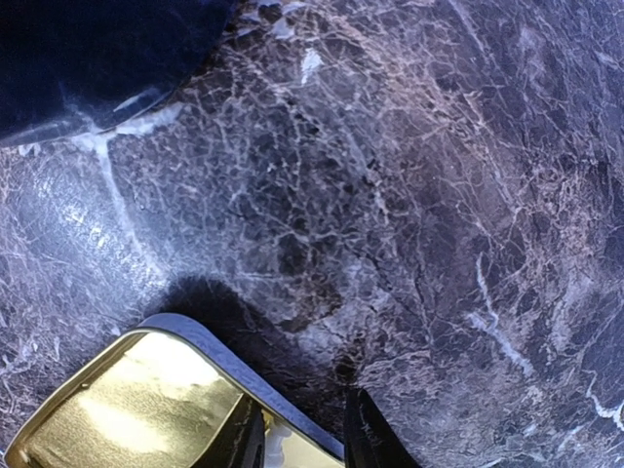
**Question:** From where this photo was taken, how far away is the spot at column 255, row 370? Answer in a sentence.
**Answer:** The range from the camera to the spot at column 255, row 370 is 9.5cm.

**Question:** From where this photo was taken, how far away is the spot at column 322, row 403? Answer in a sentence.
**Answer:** The range from the camera to the spot at column 322, row 403 is 9.9cm.

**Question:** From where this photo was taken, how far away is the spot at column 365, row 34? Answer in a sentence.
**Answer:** The range from the camera to the spot at column 365, row 34 is 7.2cm.

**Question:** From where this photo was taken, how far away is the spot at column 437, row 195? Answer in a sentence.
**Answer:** The range from the camera to the spot at column 437, row 195 is 8.2cm.

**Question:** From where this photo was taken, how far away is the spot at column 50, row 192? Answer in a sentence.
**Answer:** The range from the camera to the spot at column 50, row 192 is 8.0cm.

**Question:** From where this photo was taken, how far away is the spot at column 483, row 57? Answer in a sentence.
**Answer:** The range from the camera to the spot at column 483, row 57 is 7.2cm.

